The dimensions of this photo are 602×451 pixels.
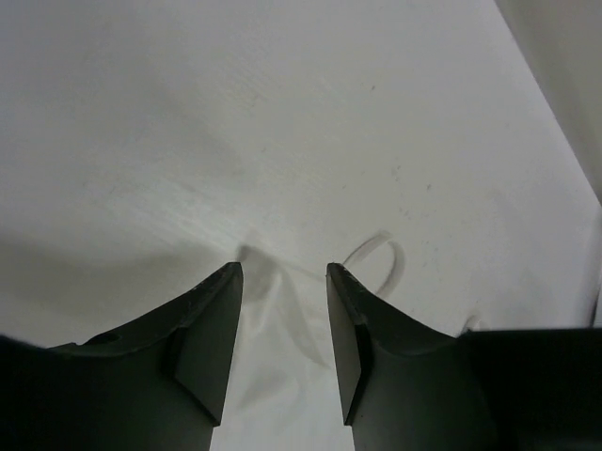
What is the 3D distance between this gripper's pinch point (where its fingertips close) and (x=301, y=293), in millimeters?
74

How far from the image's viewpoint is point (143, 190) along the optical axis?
16.3 cm

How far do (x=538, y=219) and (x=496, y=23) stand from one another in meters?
0.22

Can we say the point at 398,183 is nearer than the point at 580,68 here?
Yes

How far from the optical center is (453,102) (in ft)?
1.00

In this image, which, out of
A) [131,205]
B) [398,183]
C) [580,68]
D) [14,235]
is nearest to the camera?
[14,235]

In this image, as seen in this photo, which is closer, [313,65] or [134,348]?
[134,348]

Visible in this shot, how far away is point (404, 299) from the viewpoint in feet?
0.92

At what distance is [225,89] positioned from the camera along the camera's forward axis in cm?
18.4

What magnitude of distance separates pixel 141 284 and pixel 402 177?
0.19 m

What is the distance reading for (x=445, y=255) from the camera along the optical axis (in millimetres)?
310

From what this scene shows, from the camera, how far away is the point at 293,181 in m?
0.21

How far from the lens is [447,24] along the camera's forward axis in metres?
0.29

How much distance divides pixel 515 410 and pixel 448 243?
0.997 ft

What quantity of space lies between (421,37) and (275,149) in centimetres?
16.6

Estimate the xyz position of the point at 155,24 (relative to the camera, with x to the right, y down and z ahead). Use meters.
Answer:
(-0.062, -0.092, 0.163)

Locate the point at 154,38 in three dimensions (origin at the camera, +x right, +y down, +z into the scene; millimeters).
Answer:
(-62, -86, 163)

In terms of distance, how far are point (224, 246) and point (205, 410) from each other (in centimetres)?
10.4

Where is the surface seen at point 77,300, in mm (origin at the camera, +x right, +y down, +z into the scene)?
(-89, 29, 150)

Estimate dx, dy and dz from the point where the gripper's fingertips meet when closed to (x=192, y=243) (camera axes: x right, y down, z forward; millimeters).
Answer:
(-45, -10, 29)

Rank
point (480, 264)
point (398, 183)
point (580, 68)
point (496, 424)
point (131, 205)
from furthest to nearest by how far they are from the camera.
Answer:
point (580, 68) > point (480, 264) > point (398, 183) > point (131, 205) > point (496, 424)

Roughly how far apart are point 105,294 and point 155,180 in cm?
5.4

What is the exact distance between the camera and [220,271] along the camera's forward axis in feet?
0.44

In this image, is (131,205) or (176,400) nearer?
(176,400)

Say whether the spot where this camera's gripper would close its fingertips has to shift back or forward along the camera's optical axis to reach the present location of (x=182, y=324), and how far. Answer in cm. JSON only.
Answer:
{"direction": "back", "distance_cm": 6.4}

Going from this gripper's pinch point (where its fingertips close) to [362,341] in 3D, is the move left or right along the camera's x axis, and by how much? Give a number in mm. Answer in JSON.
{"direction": "right", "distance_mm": 19}

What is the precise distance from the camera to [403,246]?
0.28m
